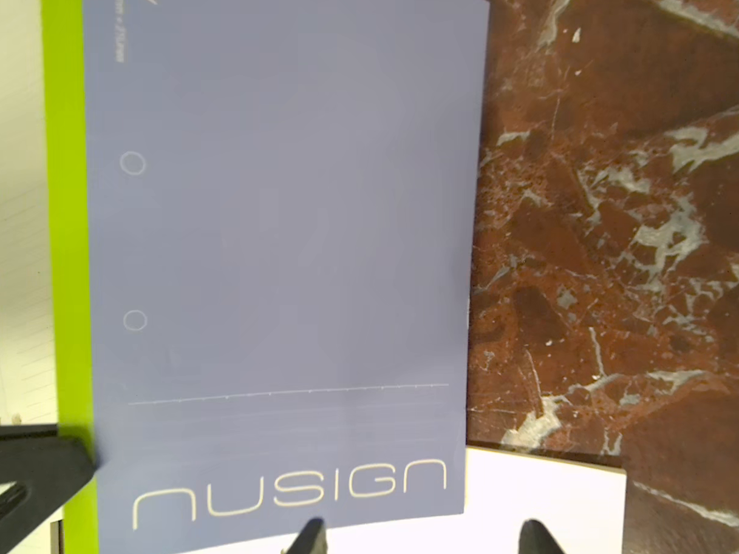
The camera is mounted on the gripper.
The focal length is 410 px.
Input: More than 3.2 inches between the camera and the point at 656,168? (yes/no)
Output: Yes.
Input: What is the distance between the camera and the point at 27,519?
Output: ~0.136 metres.
